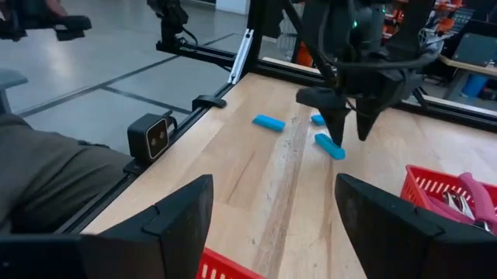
1. so is the red basket near (x=218, y=267) left of the tool tip or what
Yes or no?
yes
2. tool tip to the blue block near (x=262, y=120), distance please
[mm] Use a full sentence.
The separation between the fingertips and the blue block near (x=262, y=120) measures 339 millimeters.
3. The red basket near (x=218, y=267) is how far from the camera (mm)? Use a full sentence.
The z-distance from the camera to the red basket near (x=218, y=267) is 171 millimeters.
4. What's the vertical misalignment between the gripper heading and the red basket near (x=218, y=267), seen in the wrist cam (mm)? Use a full sentence.
The up/down offset of the red basket near (x=218, y=267) from the tool axis, in the tool frame, is 86 millimeters down.
